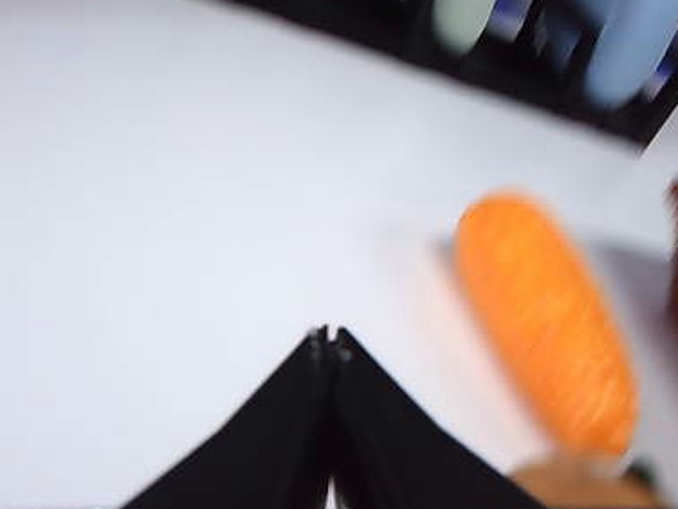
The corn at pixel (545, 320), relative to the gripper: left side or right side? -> Right, no doubt.
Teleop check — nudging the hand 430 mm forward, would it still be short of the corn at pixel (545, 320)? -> No.
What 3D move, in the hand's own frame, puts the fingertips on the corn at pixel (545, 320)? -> The gripper should go 87 mm right, 93 mm down and 177 mm forward.
